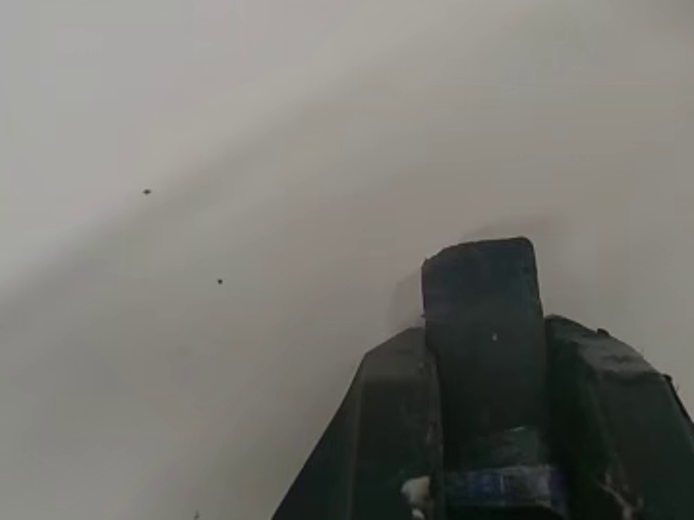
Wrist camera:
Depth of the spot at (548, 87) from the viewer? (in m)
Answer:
0.124 metres
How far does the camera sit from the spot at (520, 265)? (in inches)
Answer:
3.7 inches
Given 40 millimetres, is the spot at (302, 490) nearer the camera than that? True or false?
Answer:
False
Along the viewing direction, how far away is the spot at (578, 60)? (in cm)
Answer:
12.5 centimetres
